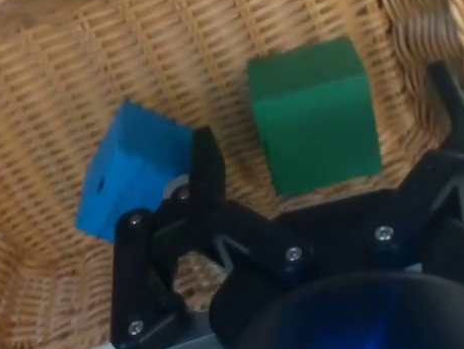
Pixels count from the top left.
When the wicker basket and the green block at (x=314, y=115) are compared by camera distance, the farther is the wicker basket.
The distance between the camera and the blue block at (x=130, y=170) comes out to twenty-seven centimetres.
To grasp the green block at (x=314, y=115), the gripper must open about five centimetres.
